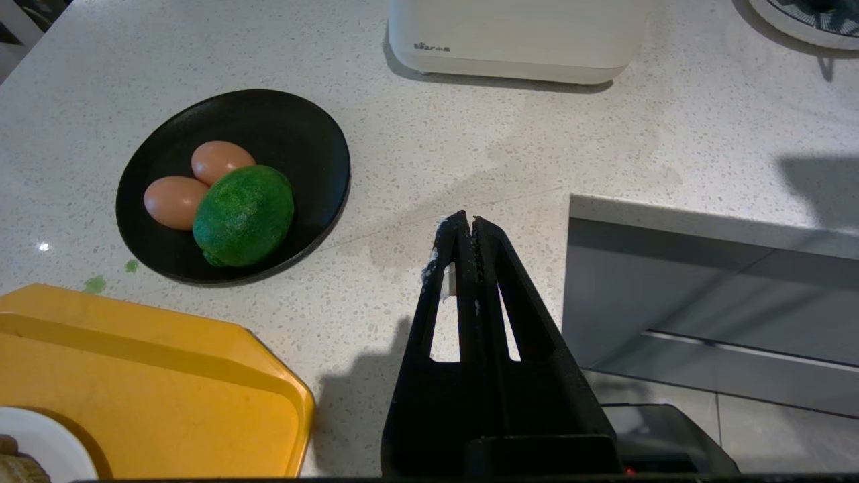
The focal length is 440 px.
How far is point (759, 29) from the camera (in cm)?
48.2
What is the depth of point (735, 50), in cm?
46.9
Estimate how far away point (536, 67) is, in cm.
41.8
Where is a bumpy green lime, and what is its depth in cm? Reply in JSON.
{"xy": [243, 215], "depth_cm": 31.8}
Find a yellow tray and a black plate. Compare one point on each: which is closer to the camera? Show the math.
Yellow tray: at (135, 376), depth ≈ 33.0 cm
Black plate: at (295, 135), depth ≈ 42.1 cm
Compare the depths: 33.0 < 42.1
Answer: yellow tray
